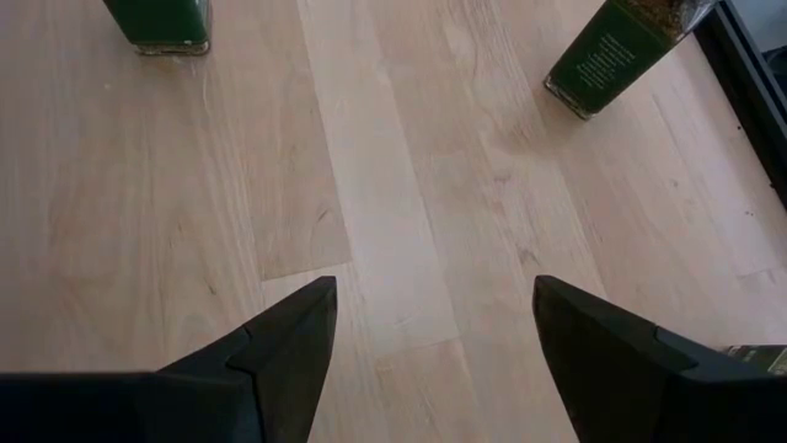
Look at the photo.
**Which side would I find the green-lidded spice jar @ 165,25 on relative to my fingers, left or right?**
Easy: left.

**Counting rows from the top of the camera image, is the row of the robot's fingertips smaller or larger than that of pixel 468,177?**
The row number is larger for the robot's fingertips.

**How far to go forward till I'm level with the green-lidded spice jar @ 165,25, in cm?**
13.7 centimetres ahead.

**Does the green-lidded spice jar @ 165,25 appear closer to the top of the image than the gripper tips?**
Yes.

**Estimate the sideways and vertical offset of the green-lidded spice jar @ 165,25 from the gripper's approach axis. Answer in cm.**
Move 13.2 centimetres left and 8.1 centimetres up.

